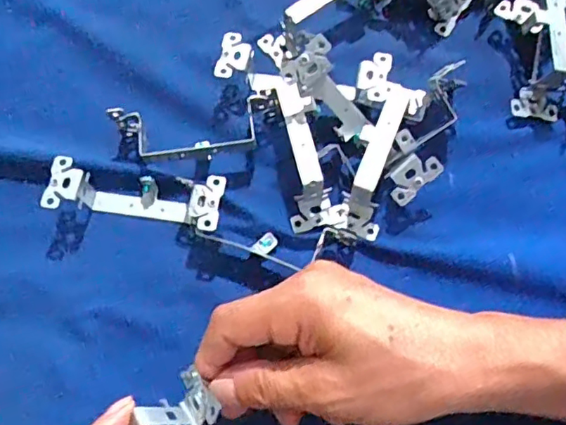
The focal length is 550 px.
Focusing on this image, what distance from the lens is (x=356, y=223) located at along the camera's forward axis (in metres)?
0.334

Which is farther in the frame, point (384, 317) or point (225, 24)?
point (225, 24)

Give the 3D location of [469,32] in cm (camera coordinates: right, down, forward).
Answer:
(12.3, -11.9, 36.4)

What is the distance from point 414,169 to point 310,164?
61 mm

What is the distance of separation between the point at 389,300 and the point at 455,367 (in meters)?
0.040

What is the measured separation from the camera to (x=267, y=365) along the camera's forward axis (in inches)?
10.35

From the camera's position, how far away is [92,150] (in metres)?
0.360

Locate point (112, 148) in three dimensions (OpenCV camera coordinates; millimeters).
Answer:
(-112, -42, 361)

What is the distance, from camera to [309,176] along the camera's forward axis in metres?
0.315

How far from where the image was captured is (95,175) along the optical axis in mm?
354

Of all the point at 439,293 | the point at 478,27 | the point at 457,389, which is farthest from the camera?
the point at 478,27

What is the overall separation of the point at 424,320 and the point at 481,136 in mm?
150

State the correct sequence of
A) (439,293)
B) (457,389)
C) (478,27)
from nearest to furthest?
(457,389) → (439,293) → (478,27)

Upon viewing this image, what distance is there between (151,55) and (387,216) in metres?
0.201

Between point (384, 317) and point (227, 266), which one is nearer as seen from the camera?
point (384, 317)

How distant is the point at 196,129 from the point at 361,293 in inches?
6.73

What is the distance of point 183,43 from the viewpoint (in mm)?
389

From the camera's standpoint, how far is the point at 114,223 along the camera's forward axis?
0.346 metres

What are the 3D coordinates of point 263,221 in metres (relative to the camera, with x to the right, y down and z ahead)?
(-0.012, 0.005, 0.338)

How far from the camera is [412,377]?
0.235 meters

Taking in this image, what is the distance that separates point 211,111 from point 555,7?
220 millimetres

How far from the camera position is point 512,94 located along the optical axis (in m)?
0.345

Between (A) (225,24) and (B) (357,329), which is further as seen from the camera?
(A) (225,24)
